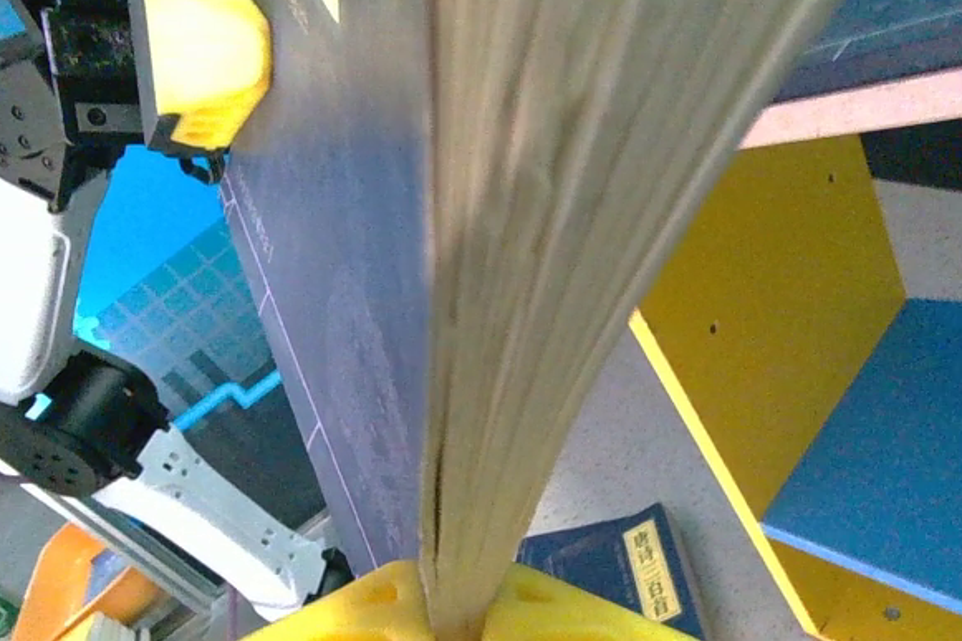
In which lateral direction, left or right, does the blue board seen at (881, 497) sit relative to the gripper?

Right.

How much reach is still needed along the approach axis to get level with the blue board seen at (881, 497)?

21.4 centimetres.

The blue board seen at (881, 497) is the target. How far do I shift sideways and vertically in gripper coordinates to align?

Right: 23.3 centimetres; down: 15.3 centimetres.

